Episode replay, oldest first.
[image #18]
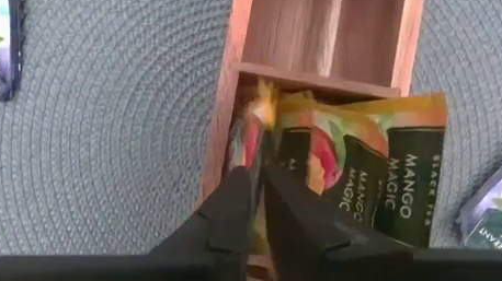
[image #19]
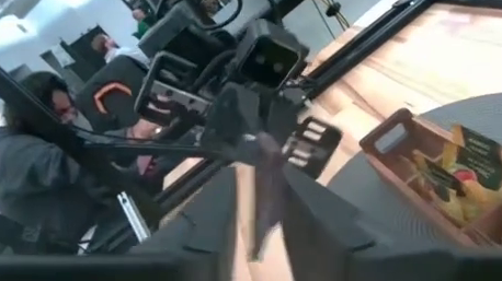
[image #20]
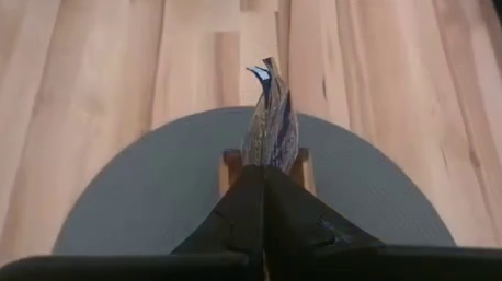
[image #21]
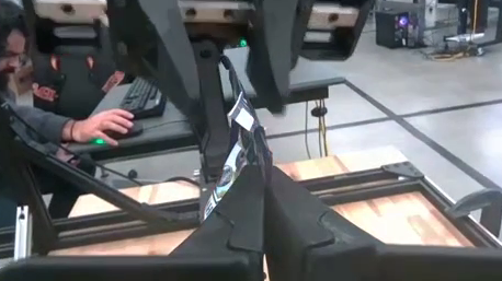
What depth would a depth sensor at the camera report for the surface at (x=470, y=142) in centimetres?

253.8

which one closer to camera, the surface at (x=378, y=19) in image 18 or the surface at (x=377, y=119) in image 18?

surface at (x=377, y=119) in image 18

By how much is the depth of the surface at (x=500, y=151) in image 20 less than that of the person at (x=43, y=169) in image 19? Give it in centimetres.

76.2

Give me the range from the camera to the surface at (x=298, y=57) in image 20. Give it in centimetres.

39.9

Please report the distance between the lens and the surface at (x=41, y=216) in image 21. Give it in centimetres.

63.4

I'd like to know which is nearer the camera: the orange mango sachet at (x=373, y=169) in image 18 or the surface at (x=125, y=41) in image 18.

orange mango sachet at (x=373, y=169) in image 18

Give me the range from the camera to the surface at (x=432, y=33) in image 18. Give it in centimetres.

20.2

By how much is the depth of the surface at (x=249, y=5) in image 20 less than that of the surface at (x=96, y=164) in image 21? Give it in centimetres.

49.8

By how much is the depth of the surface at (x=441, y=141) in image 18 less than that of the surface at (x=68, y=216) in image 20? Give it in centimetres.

21.4

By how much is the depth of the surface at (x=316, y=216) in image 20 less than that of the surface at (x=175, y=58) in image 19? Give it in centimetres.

20.0

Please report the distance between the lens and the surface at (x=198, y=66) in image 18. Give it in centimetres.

19.1

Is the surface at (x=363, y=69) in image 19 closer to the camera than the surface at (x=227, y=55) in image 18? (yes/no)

No.

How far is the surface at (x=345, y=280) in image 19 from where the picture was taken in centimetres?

6.6

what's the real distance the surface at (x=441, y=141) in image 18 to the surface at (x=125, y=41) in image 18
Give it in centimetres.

15.6

